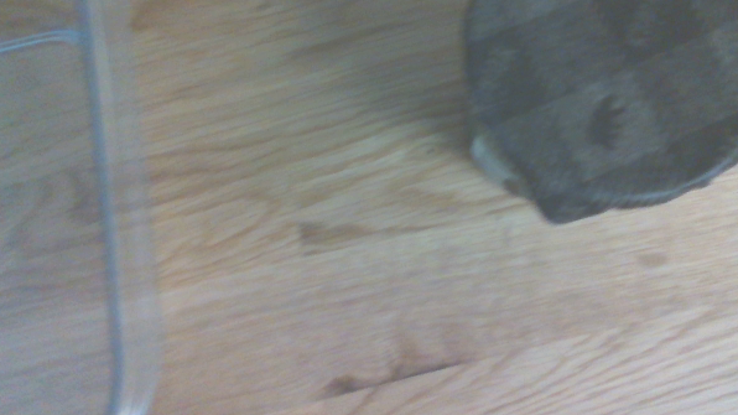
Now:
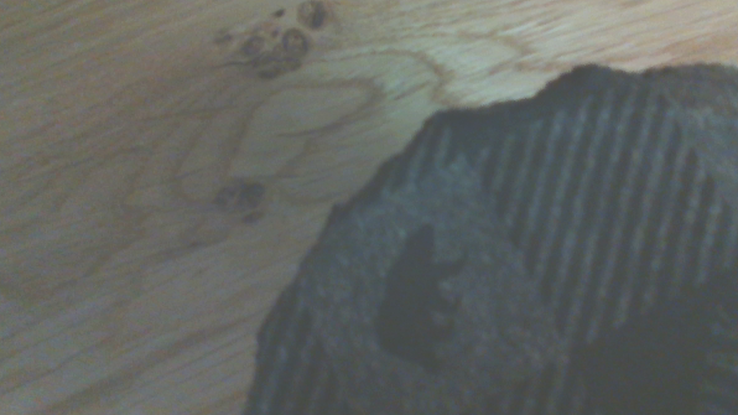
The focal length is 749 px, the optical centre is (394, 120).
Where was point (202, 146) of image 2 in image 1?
out of view
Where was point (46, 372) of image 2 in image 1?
[308, 31]
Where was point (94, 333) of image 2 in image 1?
[334, 16]
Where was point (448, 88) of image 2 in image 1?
out of view
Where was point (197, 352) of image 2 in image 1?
[388, 34]
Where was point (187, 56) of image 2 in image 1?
out of view
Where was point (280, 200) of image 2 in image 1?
out of view
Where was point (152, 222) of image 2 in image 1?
out of view
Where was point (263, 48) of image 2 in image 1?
out of view
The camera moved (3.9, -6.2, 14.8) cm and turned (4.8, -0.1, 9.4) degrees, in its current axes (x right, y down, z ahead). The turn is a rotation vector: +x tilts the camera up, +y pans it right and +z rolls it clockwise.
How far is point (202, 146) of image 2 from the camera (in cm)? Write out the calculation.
In image 1: out of view, so can't triangulate
Depth: about 18.7 cm
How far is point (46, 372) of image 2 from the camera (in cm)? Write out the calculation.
In image 1: (308, 31)
Lens distortion: small
With the camera's turn undone = (308, 31) rotated by (-4.8, 0.1, -9.4) degrees = (302, 109)
Shift in y = 109 - 372 = -263 px
Pixels from centre = 109 - 120 = -11 px
Depth = (focal length * move down - pixels from centre * move ahead) / shift = (749 * (-6.2) - (-11) * 14.8) / (-263) = (-4643.8 - (-162.8)) / (-263) = -4481 / (-263) = 17.0 cm
